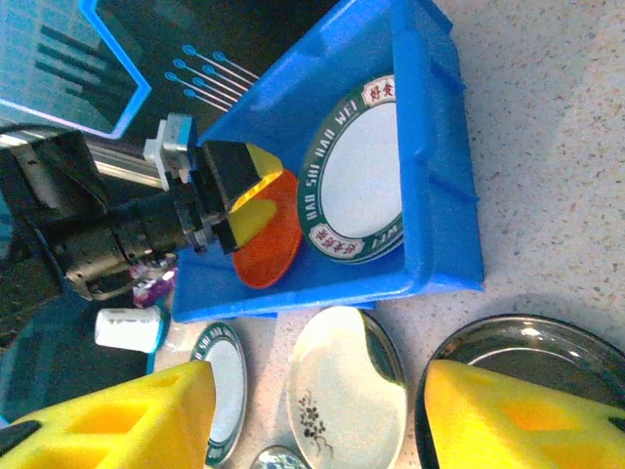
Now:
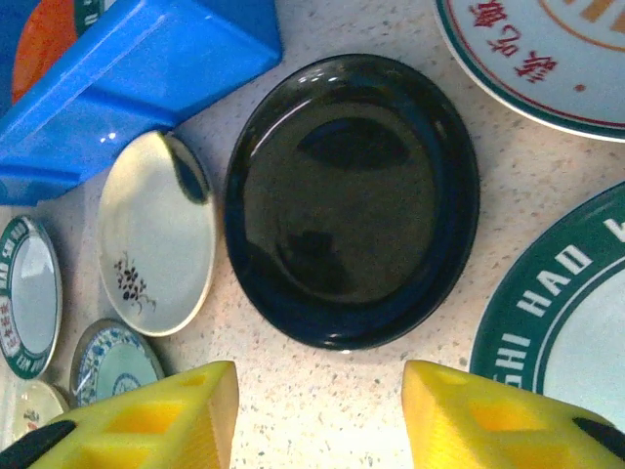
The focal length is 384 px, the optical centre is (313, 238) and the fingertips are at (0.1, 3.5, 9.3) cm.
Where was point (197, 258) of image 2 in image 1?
[382, 429]
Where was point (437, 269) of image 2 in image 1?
out of view
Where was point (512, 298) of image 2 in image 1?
out of view
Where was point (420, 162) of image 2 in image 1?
out of view
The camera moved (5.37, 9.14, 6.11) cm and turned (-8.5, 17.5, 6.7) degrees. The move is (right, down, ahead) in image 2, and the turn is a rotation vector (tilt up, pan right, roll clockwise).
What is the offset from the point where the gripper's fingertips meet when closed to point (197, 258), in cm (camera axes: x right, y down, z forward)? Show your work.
In image 1: (382, 429)
Lens distortion: small
Corrected for the turn = (382, 429) rotated by (8.5, -17.5, -6.7) degrees = (280, 358)
Disparity in y = 358 - 258 = 100 px
Pixels from centre = 358 - 238 = 120 px
Depth = (focal length * move down - pixels from centre * move ahead) / disparity = (384 * 9.14 - 120 * 6.11) / 100 = (3509.76 - 733.2) / 100 = 2776.56 / 100 = 27.8 cm
Right of the camera = (x - centre x) * depth / focal length = (197 - 313) * 27.8 / 384 = -8.4 cm
Down from the camera = (y - centre y) * depth / focal length = (258 - 238) * 27.8 / 384 = 1.4 cm
Offset = (right, down, depth) - fingertips = (-8.4, 1.4, 27.8) - (0.1, 3.5, 9.3) = (-8.5, -2.1, 18.5) cm
Between the fingers? no
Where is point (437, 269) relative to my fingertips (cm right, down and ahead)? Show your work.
In image 1: out of view, so can't triangulate
Estimated depth ~ 16.5 cm
Right of the camera = (x - centre x) * depth / focal length = (437 - 313) * 16.5 / 384 = 5.3 cm
Down from the camera = (y - centre y) * depth / focal length = (269 - 238) * 16.5 / 384 = 1.3 cm
Offset = (right, down, depth) - fingertips = (5.3, 1.3, 16.5) - (0.1, 3.5, 9.3) = (5.2, -2.2, 7.2) cm
Between the fingers? no
